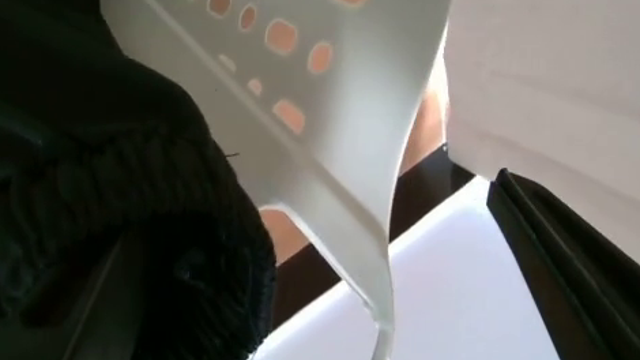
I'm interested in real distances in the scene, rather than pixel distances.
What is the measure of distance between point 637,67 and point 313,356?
19.86 inches

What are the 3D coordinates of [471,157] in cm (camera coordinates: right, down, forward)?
(24.9, -3.6, 73.4)

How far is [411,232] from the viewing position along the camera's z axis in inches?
26.80

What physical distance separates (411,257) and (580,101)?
299 millimetres

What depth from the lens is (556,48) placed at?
0.532m

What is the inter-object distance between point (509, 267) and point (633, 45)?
12.21 inches

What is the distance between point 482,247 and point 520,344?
14.5 centimetres

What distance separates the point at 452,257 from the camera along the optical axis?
65.3 centimetres

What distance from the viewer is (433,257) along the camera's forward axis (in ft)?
2.163

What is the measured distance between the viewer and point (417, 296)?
0.624 metres

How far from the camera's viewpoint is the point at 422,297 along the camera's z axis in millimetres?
621

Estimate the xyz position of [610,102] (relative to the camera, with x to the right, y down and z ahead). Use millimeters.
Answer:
(330, -87, 515)

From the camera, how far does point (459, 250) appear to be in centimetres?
65.7

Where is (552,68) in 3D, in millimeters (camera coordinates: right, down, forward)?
(282, -134, 552)

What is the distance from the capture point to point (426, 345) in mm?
579

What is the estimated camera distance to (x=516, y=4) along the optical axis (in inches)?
21.44

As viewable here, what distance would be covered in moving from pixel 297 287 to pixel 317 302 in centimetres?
3.7
